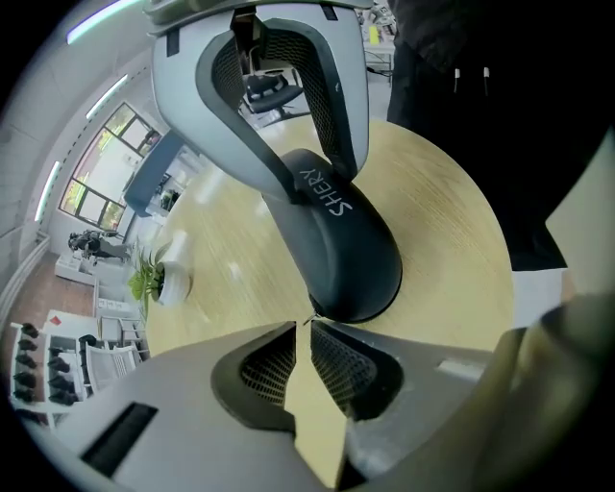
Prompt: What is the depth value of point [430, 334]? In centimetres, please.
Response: About 8.9 centimetres

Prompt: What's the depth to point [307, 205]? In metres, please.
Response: About 0.086 metres

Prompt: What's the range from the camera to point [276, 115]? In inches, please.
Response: About 63.8 inches

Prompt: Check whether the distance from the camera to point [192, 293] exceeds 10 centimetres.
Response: Yes

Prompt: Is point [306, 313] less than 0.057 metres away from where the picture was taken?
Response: No

